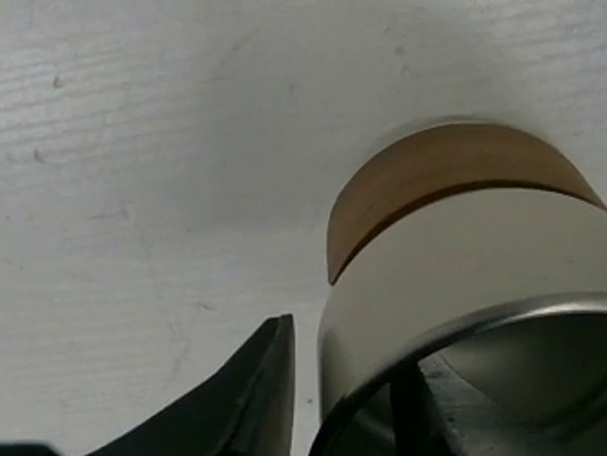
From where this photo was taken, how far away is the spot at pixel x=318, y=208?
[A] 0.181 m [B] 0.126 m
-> [A] 0.181 m
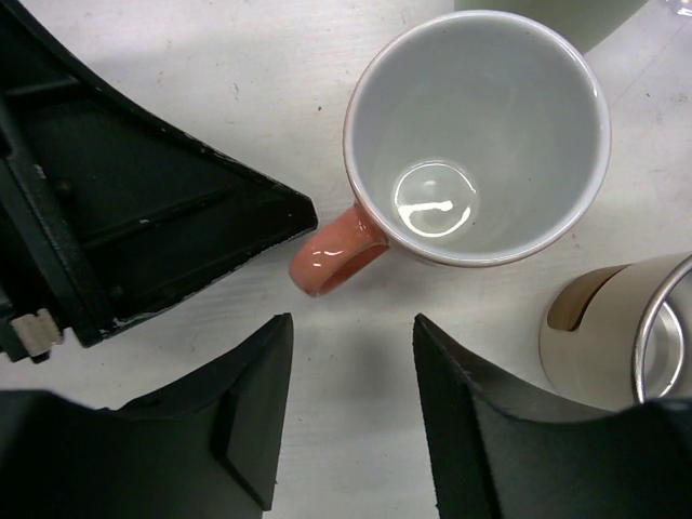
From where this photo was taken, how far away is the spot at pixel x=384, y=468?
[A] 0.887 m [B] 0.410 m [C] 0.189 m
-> [C] 0.189 m
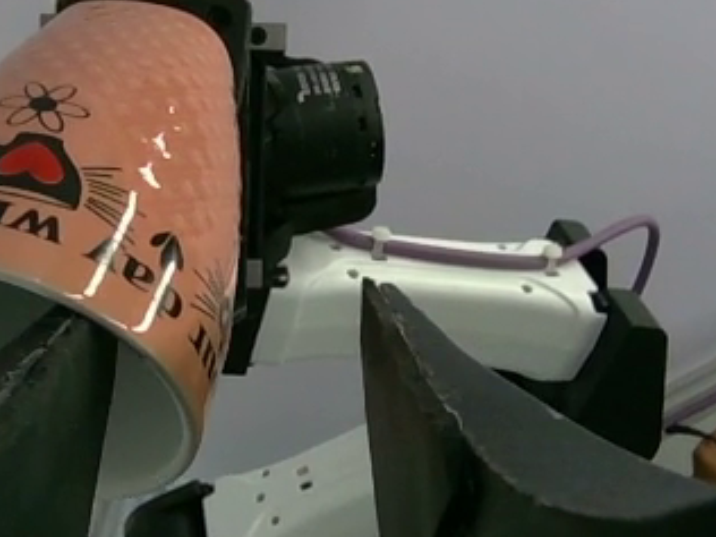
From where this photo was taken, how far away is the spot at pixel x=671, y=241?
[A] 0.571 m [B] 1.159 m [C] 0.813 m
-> [C] 0.813 m
